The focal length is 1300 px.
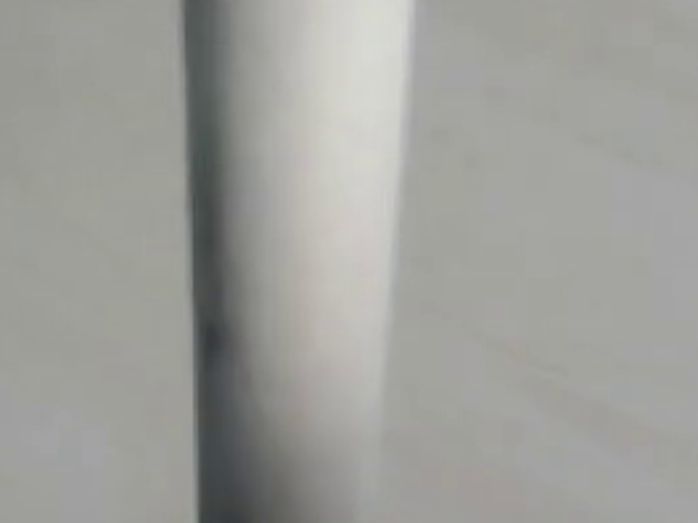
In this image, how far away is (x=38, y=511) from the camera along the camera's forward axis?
326 millimetres

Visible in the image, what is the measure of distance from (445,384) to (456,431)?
1.2cm

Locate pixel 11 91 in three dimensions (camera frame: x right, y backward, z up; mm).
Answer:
(-84, -321, 42)

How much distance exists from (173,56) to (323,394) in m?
0.233

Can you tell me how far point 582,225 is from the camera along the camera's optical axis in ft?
1.017

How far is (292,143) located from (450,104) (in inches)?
9.09

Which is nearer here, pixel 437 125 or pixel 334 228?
pixel 334 228

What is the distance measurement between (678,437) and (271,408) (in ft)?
0.763

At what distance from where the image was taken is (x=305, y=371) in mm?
94

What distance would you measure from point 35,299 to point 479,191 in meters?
0.113

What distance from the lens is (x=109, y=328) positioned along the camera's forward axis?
322 millimetres

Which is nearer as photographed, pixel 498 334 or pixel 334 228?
pixel 334 228

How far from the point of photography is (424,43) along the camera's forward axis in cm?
31.1

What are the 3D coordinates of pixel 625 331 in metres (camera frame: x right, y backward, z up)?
(0.065, -0.310, -0.017)

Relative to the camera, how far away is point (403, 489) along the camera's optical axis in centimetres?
31.7

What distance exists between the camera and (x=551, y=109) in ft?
1.015

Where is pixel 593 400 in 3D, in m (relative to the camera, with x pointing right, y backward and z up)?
(0.058, -0.312, -0.033)

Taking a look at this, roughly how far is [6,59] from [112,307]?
6.7 cm

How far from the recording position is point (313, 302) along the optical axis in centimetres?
9.1

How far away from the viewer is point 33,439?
325 millimetres
